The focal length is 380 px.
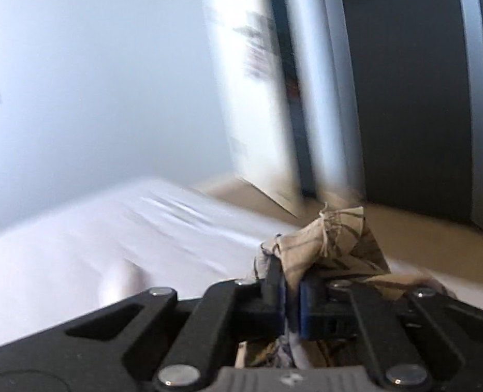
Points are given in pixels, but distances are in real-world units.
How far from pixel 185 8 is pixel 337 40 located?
1.108 meters

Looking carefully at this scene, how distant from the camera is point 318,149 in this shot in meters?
2.148

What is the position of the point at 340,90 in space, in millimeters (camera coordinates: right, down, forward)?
(516, -562, 1932)

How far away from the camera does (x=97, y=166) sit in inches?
87.26

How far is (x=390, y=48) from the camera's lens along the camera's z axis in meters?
1.618

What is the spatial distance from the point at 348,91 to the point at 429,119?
51.1 centimetres

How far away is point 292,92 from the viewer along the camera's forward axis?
2.069 metres

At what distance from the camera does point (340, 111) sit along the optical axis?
6.461 ft

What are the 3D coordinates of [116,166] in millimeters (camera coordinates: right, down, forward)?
(-771, -173, 2282)

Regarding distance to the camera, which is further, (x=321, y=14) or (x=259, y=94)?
(x=259, y=94)

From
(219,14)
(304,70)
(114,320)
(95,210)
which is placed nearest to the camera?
(114,320)

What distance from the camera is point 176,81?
7.916 ft

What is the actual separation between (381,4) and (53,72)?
182.3 centimetres

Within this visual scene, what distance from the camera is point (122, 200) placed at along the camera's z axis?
1.345 meters

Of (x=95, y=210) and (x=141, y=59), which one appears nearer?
(x=95, y=210)

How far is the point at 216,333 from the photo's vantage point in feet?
0.242

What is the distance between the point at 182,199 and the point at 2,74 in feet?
4.918

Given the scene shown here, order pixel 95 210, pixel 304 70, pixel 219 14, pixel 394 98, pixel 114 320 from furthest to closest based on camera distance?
pixel 219 14 → pixel 304 70 → pixel 394 98 → pixel 95 210 → pixel 114 320

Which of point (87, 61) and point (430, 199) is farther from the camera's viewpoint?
point (87, 61)

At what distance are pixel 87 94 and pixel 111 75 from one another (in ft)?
0.632

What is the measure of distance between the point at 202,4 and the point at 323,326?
2.678 meters

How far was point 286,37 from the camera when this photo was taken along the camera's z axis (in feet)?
6.483

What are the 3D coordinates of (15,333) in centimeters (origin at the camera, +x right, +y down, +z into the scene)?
(-48.4, 29.4, 67.7)
